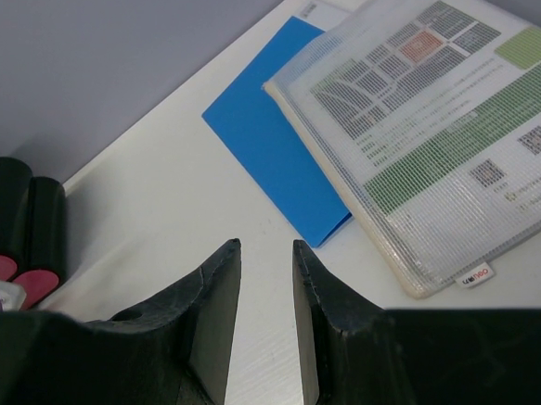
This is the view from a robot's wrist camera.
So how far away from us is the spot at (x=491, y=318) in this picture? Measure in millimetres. about 33mm
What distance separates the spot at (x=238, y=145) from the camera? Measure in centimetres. about 47.6cm
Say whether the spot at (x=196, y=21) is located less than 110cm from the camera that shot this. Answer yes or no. yes
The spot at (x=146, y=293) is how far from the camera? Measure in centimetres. about 43.6cm
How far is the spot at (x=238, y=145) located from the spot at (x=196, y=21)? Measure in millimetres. about 247mm
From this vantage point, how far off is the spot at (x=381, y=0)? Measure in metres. about 0.429m
